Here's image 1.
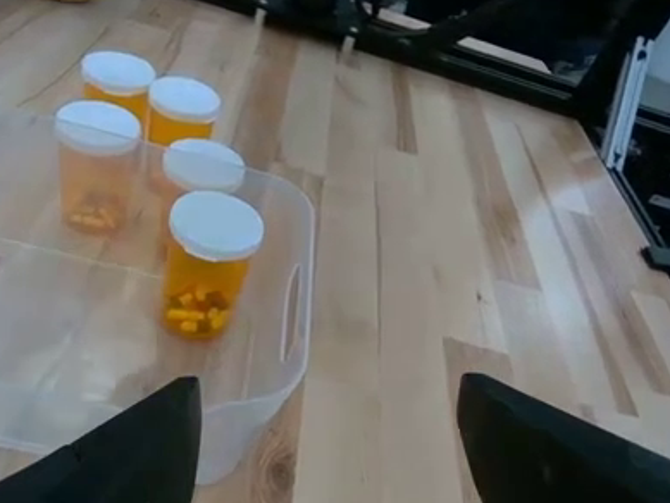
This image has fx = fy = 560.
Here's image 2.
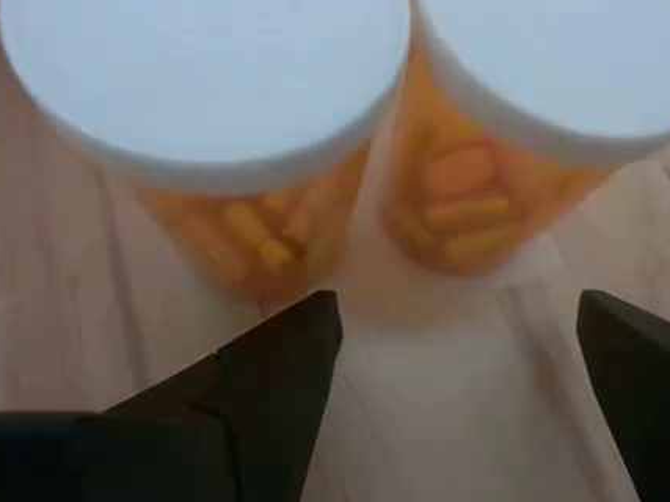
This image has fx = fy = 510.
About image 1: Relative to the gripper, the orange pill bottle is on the left.
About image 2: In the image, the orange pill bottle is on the right.
